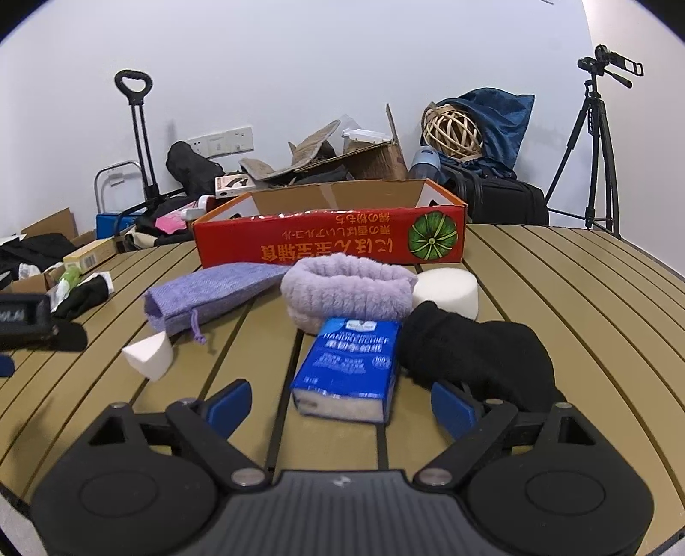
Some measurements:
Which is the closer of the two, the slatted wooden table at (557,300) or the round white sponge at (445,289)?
round white sponge
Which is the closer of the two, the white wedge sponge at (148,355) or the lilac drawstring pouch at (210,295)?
white wedge sponge
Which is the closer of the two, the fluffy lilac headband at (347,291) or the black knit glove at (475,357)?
black knit glove
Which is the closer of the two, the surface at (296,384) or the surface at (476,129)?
surface at (296,384)
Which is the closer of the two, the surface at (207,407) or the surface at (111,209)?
surface at (207,407)
